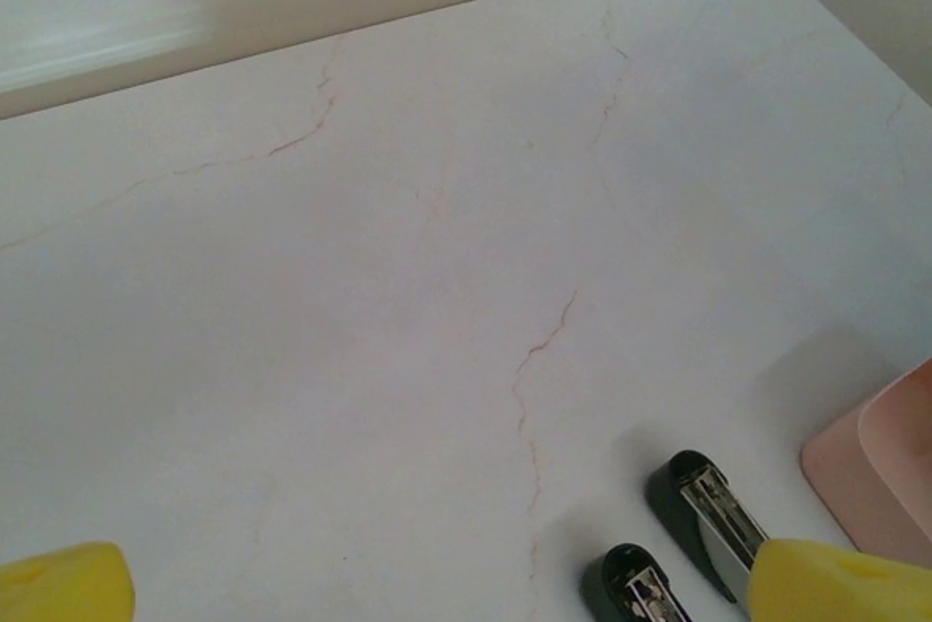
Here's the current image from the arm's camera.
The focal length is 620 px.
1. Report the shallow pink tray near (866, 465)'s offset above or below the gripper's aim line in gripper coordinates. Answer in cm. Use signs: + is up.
-9.8
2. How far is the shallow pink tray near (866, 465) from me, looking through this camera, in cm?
27.6
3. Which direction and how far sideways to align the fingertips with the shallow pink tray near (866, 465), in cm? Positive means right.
+19.5
